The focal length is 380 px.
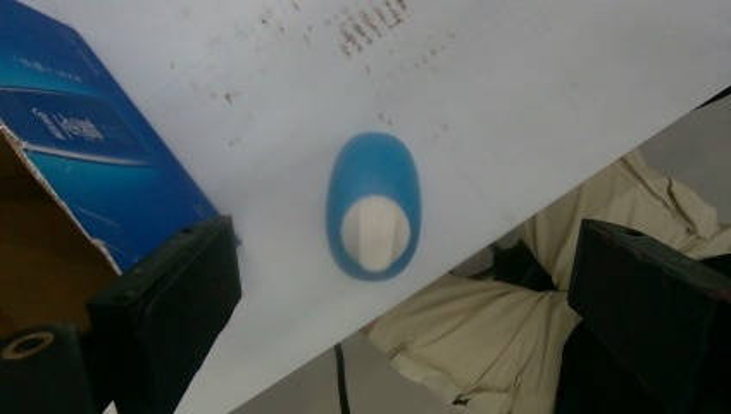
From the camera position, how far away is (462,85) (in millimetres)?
343

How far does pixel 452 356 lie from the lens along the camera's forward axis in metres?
0.49

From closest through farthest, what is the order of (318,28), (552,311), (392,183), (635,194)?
(392,183), (318,28), (635,194), (552,311)

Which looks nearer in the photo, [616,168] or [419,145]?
[419,145]

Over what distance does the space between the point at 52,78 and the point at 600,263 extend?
318mm

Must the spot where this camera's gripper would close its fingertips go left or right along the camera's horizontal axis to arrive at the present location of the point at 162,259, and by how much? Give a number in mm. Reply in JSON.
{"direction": "left", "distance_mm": 51}

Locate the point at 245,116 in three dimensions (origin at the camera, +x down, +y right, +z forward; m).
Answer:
(-0.083, -0.109, 0.338)

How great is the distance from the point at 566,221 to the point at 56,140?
0.52m

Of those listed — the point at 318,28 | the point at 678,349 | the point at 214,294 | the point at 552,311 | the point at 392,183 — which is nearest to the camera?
the point at 678,349

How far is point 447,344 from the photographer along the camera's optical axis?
0.49 meters

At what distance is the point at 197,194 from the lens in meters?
0.33

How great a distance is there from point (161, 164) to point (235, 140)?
66 mm

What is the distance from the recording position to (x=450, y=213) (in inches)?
14.18

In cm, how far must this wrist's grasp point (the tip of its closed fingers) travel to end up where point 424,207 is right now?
24.9

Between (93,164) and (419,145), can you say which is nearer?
(93,164)

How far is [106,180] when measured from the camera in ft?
0.75

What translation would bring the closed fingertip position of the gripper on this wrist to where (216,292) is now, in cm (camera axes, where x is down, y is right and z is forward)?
(1.2, -4.5, -2.6)

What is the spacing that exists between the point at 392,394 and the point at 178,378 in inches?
41.64

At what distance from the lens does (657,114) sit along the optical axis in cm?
35.6

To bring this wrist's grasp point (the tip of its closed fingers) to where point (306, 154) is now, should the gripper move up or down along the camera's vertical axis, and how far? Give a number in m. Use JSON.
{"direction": "up", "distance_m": 0.056}

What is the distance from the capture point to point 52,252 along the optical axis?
27.8 centimetres

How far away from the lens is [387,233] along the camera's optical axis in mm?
155

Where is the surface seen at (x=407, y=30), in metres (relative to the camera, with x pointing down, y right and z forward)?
(-0.159, 0.038, 0.334)

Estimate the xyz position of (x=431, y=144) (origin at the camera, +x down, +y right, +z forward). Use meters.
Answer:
(-0.059, 0.062, 0.350)

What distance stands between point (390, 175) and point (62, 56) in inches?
10.52

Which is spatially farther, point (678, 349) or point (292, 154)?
point (292, 154)

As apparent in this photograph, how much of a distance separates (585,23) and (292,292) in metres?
0.37
